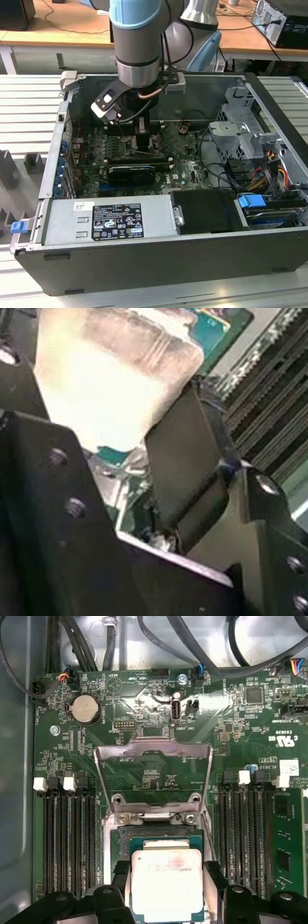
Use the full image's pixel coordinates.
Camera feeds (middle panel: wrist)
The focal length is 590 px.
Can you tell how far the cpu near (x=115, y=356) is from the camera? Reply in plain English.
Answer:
The depth of the cpu near (x=115, y=356) is 144 millimetres.
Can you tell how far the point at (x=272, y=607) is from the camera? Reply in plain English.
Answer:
The depth of the point at (x=272, y=607) is 87 millimetres.
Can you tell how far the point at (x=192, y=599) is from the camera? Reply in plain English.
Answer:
The depth of the point at (x=192, y=599) is 89 millimetres.
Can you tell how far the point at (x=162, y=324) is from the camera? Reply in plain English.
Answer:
The depth of the point at (x=162, y=324) is 141 millimetres.
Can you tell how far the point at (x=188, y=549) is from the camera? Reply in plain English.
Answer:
The depth of the point at (x=188, y=549) is 125 millimetres.
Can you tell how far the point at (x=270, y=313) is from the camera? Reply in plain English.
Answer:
The depth of the point at (x=270, y=313) is 170 millimetres.
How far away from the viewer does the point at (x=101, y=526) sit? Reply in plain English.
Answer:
From the viewpoint of this photo, the point at (x=101, y=526) is 80 millimetres away.
